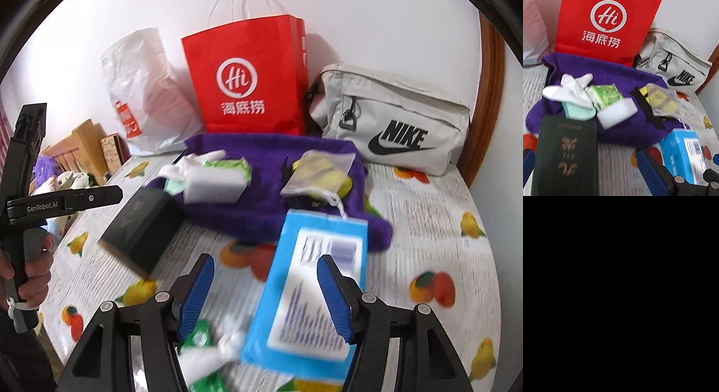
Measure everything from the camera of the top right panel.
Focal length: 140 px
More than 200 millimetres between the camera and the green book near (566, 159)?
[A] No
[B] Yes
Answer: A
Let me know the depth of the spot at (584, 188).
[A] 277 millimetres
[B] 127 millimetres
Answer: B
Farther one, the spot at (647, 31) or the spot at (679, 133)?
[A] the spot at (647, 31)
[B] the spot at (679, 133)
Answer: A
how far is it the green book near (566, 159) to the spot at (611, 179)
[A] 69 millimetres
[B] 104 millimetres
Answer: B
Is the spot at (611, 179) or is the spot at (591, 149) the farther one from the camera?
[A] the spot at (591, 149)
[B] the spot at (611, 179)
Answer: B
